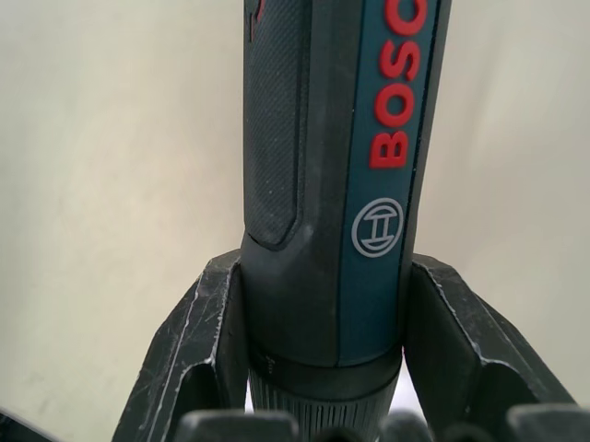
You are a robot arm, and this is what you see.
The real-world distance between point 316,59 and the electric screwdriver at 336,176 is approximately 1.9 cm.
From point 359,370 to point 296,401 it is 1.6 cm.
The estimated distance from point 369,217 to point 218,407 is 4.2 cm.
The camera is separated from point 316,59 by 5.7 cm.
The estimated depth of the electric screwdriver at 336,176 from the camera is 6.0 cm.
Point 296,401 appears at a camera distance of 7.8 cm.
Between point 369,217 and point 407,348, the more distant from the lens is point 407,348.
